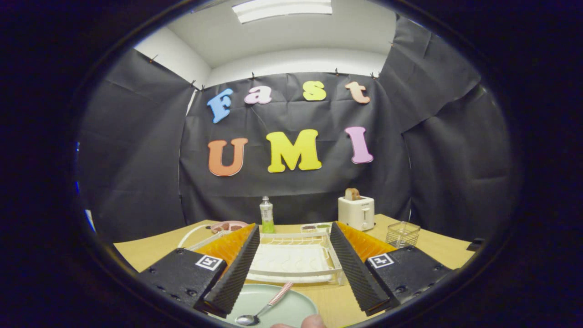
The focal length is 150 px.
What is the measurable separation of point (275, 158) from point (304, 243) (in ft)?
2.171

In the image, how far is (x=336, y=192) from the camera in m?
0.916

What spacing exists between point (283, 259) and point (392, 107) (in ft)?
4.551

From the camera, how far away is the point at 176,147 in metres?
0.872

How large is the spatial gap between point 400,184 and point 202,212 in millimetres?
1496

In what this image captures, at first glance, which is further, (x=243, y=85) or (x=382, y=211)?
(x=243, y=85)

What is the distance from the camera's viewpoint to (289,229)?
0.669 m

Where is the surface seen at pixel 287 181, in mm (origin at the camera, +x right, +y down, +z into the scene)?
(-56, 108, 945)

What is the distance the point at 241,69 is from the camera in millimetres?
1226

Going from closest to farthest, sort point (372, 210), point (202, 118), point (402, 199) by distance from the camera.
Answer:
point (372, 210)
point (402, 199)
point (202, 118)

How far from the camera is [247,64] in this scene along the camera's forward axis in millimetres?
1247

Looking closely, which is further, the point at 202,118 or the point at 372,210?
the point at 202,118

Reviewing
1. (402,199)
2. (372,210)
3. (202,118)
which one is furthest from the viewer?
(202,118)

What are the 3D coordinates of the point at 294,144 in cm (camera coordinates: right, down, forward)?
(-0.6, -18.2, 99.2)

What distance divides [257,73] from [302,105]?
0.726 m

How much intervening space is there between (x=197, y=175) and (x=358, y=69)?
6.431 feet

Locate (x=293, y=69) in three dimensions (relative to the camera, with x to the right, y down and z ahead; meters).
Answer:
(-0.023, -1.135, 1.167)

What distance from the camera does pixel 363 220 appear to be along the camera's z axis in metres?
0.546

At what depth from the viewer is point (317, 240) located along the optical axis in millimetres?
494

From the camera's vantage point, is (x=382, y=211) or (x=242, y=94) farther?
(x=242, y=94)

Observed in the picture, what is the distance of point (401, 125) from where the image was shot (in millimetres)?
883

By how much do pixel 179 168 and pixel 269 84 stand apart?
110.8cm

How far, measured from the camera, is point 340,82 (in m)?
1.091
